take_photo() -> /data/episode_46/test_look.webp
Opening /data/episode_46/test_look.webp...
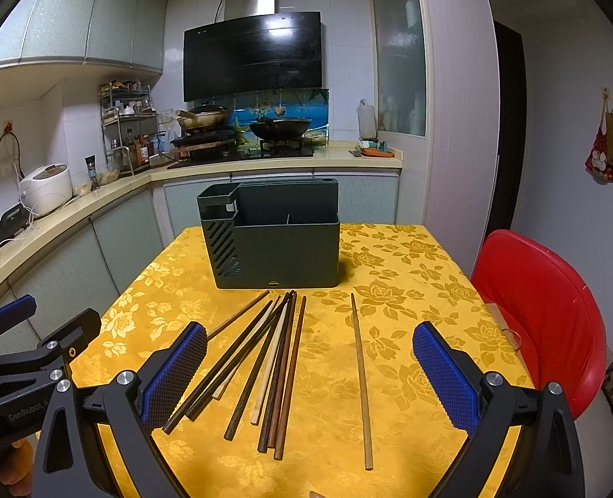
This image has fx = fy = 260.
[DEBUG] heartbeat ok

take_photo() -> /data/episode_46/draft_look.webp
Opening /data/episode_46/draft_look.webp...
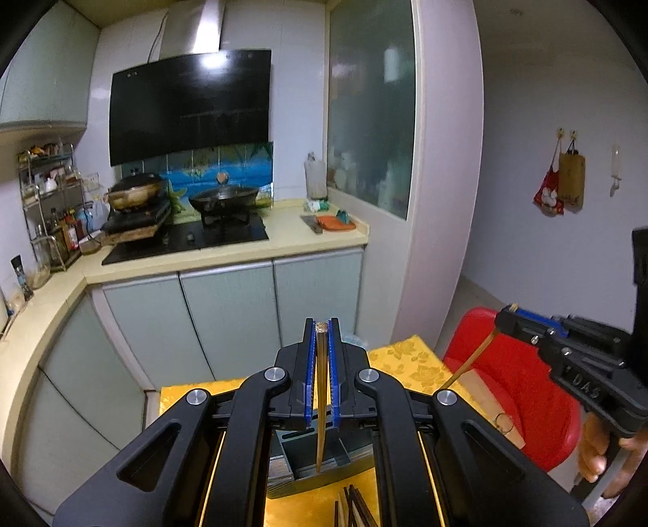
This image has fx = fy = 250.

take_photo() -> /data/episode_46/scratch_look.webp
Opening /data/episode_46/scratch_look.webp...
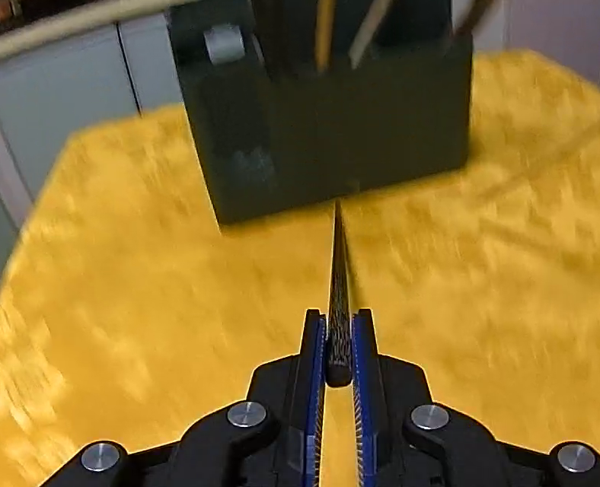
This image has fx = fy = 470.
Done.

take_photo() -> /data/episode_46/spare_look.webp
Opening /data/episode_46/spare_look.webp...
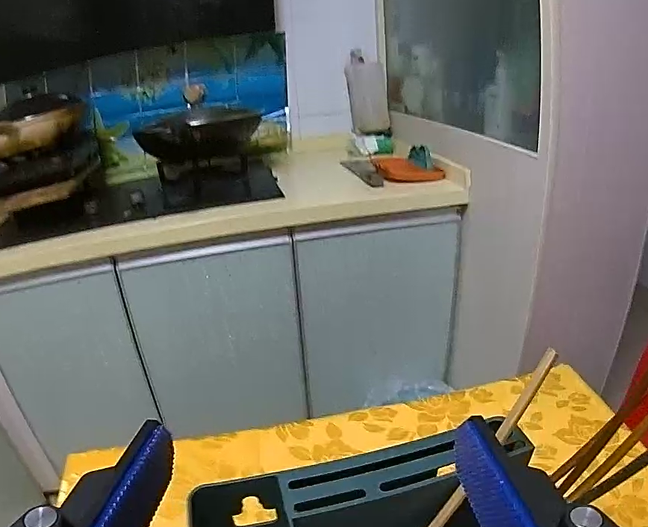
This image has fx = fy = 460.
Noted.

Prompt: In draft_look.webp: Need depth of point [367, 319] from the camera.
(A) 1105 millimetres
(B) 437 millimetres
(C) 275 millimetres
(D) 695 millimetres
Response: A

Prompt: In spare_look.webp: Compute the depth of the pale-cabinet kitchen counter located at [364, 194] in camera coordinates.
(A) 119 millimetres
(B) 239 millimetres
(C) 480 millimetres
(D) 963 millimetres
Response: D

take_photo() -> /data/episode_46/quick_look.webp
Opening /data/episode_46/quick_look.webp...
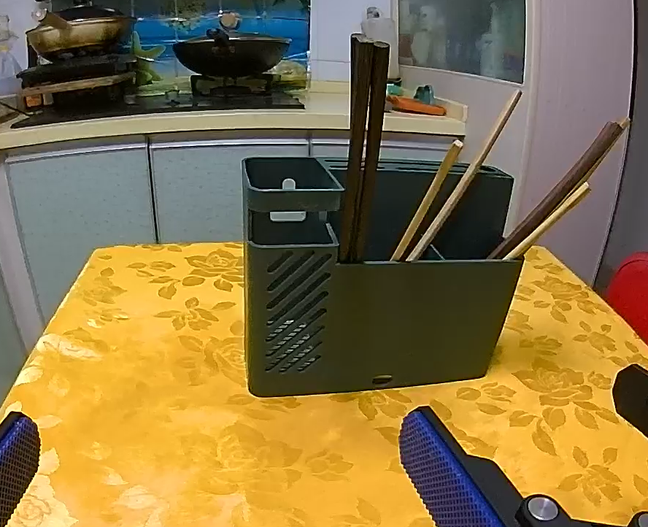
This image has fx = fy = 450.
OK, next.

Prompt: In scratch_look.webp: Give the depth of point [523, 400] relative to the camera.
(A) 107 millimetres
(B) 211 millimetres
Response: B

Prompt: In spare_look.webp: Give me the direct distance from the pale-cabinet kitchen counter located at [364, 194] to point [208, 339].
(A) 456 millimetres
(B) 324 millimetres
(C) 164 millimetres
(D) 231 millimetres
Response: A

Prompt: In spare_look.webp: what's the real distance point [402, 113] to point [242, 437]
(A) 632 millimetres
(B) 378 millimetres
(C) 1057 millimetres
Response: C

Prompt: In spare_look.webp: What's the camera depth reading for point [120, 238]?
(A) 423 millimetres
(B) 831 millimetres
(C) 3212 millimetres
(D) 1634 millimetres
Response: B

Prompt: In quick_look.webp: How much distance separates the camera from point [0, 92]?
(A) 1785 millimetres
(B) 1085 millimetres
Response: B

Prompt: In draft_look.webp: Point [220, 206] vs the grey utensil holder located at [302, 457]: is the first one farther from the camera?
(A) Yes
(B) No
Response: A

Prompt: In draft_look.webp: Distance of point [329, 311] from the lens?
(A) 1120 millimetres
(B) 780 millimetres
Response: A

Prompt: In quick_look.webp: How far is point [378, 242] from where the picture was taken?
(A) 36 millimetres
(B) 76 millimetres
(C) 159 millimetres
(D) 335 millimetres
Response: D

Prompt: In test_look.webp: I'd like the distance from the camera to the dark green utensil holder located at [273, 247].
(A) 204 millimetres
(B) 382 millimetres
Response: B

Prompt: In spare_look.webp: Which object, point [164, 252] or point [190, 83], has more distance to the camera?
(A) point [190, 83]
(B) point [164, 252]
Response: A

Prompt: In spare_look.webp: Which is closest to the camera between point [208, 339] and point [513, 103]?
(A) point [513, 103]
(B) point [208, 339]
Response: A

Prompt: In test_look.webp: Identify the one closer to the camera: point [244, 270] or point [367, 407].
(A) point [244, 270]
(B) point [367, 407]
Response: B

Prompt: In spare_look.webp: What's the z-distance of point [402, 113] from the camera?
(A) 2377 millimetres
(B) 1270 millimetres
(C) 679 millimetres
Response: B

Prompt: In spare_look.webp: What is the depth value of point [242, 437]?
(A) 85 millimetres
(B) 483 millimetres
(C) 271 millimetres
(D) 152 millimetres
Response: B

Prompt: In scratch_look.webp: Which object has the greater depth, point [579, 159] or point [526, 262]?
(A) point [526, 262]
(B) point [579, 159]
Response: B

